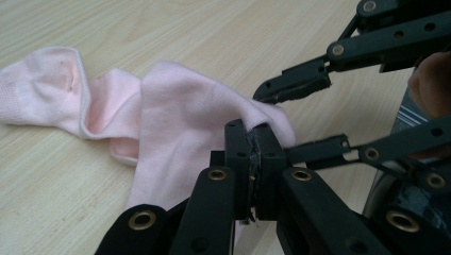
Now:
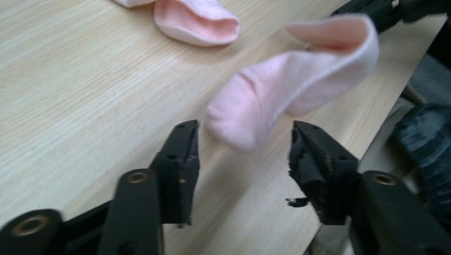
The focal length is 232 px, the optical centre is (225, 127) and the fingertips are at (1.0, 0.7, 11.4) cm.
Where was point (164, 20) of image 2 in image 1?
[118, 153]
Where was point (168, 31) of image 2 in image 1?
[122, 160]
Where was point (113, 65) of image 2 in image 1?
[69, 207]
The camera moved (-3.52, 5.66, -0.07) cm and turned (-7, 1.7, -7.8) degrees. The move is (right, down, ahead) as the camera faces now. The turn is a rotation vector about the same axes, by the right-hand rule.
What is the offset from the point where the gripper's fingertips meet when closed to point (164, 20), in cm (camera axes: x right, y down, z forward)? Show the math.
Match in image 1: (118, 153)
Lens distortion: small
With the camera's turn undone = (118, 153) rotated by (7, -1.7, 7.8) degrees = (109, 109)
Shift in y = 109 − 20 = 89 px
Pixels from centre = 109 − 127 = -18 px
Depth = (focal length × move down − pixels from centre × move ahead) ÷ shift = (232 × 5.66 − (-18) × (-0.07)) ÷ 89 = (1313.12 − 1.26) ÷ 89 = 1311.86 ÷ 89 = 14.7 cm
Right of the camera = (x − centre x) × depth ÷ focal length = (164 − 225) × 14.7 ÷ 232 = -3.9 cm
Down from the camera = (y − centre y) × depth ÷ focal length = (20 − 127) × 14.7 ÷ 232 = -6.8 cm
Offset = (right, down, depth) − fingertips = (-3.9, -6.8, 14.7) − (1.0, 0.7, 11.4) = (-4.9, -7.5, 3.3) cm
Would the fingertips close on that exact spot? no
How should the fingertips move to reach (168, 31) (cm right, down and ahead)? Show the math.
Match in image 1: (122, 160)
Lens distortion: small
With the camera's turn undone = (122, 160) rotated by (7, -1.7, 7.8) degrees = (113, 117)
Shift in y = 117 − 31 = 86 px
Pixels from centre = 117 − 127 = -10 px
Depth = (focal length × move down − pixels from centre × move ahead) ÷ shift = (232 × 5.66 − (-10) × (-0.07)) ÷ 86 = (1313.12 − 0.7) ÷ 86 = 1312.42 ÷ 86 = 15.3 cm
Right of the camera = (x − centre x) × depth ÷ focal length = (168 − 225) × 15.3 ÷ 232 = -3.8 cm
Down from the camera = (y − centre y) × depth ÷ focal length = (31 − 127) × 15.3 ÷ 232 = -6.3 cm
Offset = (right, down, depth) − fingertips = (-3.8, -6.3, 15.3) − (1.0, 0.7, 11.4) = (-4.8, -7.0, 3.9) cm
Would the fingertips close on that exact spot? no
